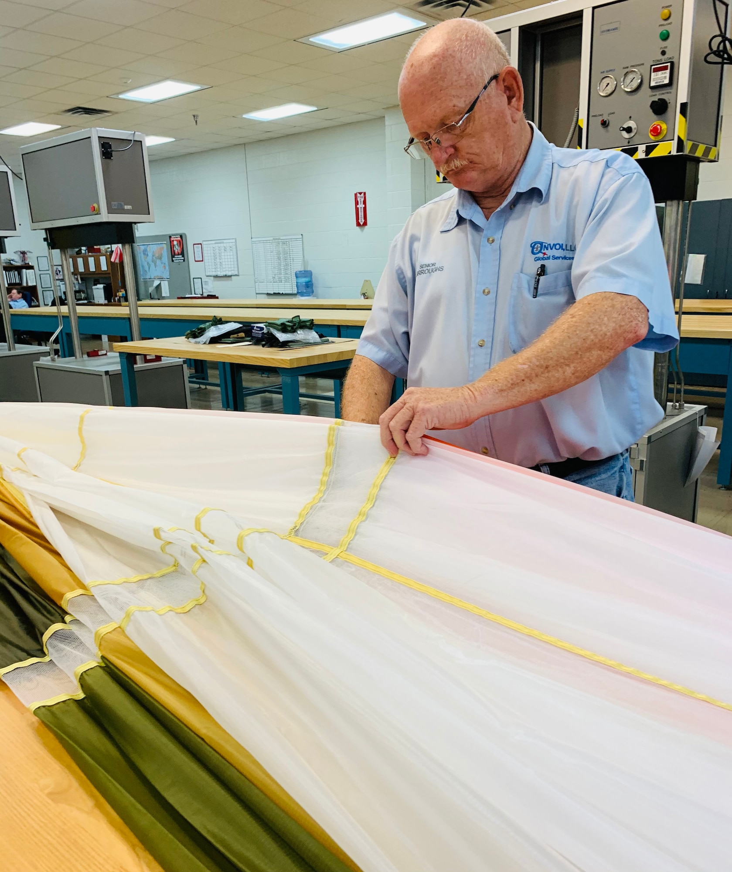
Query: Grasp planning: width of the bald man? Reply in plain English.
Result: Maybe 50 cm.
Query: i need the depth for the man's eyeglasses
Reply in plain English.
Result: It's roughly 158 cm from the lens.
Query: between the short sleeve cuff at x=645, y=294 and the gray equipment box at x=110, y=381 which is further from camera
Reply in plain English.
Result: The gray equipment box is further away.
